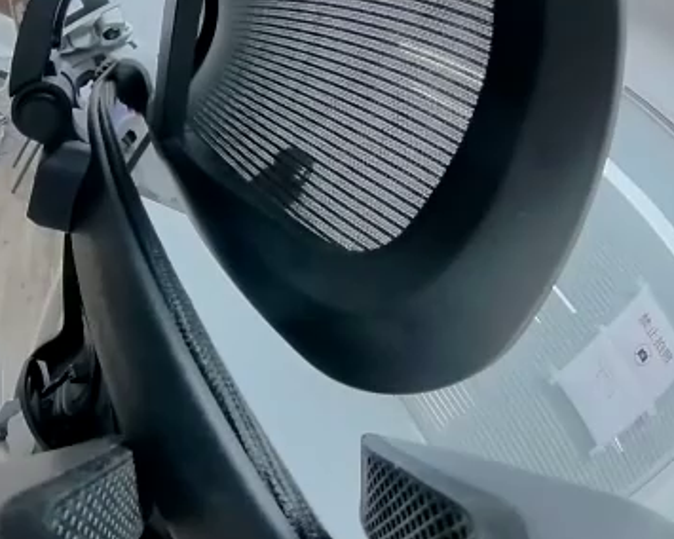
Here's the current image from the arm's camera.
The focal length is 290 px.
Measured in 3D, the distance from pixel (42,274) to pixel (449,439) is 1.761 metres.
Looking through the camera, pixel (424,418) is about 1.024 metres away.
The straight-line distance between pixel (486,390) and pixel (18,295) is 1.777 metres.
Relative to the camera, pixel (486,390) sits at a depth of 0.967 metres.
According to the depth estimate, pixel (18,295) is 0.643 metres from the camera.
